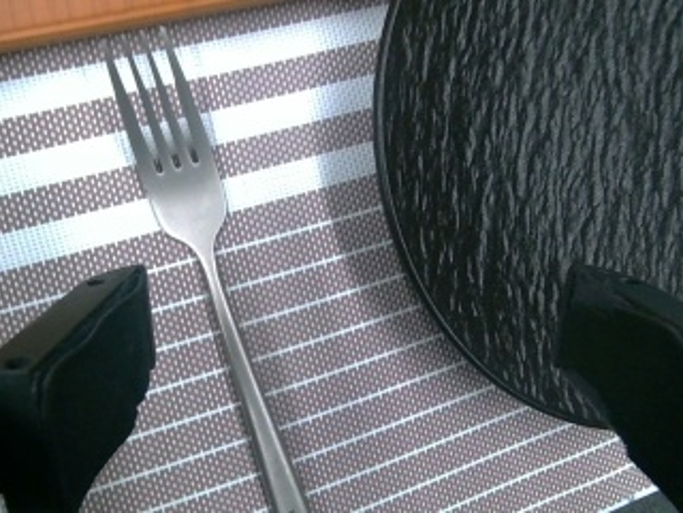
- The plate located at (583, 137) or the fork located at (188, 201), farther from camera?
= plate
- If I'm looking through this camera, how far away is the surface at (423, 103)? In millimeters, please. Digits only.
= 148
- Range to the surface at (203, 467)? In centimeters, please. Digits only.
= 15.4
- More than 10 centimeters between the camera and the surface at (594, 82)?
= Yes
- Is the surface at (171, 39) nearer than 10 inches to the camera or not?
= Yes
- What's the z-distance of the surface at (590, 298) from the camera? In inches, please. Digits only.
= 3.4
